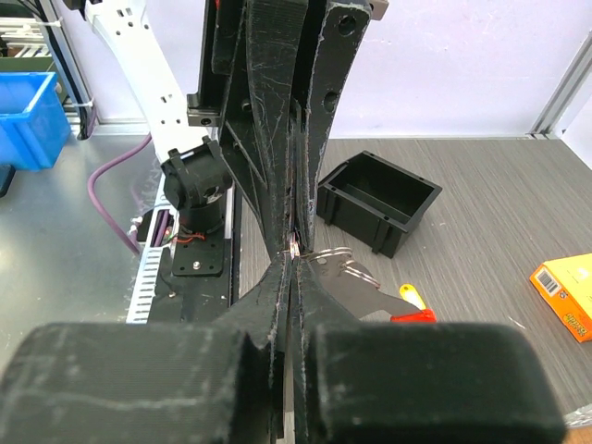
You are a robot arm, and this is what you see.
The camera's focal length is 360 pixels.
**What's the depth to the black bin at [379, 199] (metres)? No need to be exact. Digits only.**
0.63

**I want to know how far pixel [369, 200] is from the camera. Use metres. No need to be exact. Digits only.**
0.63

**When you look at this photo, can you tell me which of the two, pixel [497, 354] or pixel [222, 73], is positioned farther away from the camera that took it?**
pixel [222, 73]

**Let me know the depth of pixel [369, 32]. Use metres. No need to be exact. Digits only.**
0.67

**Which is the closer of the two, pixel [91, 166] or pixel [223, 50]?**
pixel [223, 50]

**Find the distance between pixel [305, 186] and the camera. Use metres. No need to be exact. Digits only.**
0.17

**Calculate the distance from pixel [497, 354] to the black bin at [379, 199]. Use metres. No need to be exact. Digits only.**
0.61

